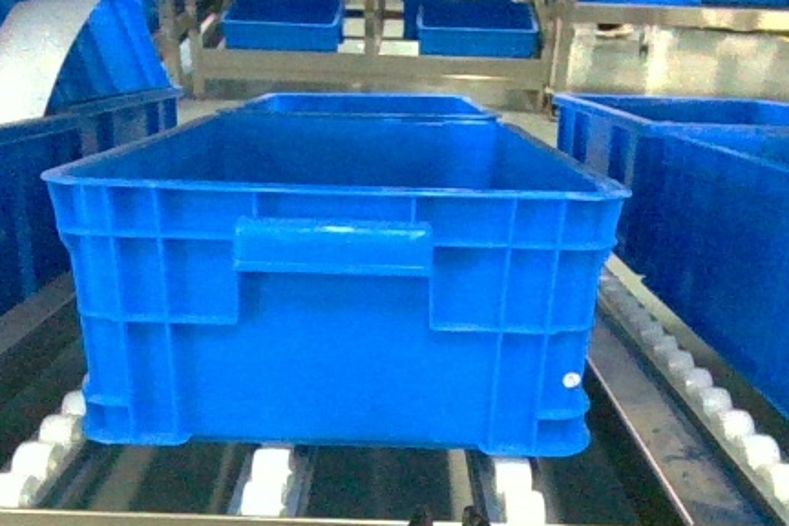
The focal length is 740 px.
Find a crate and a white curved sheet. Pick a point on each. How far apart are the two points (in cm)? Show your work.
Crate: at (335, 289), depth ≈ 40.6 cm
White curved sheet: at (31, 50), depth ≈ 71.1 cm
Offset in the image plane ≈ 40.4 cm
Depth offset = 71.1 - 40.6 = 30.5 cm
Straight-line distance = sqrt(offset in the image plane^2 + depth offset^2) = sqrt(40.4^2 + 30.5^2) = 50.6 cm
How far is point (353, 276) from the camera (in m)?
0.402
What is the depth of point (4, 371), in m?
0.532
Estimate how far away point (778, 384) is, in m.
0.514
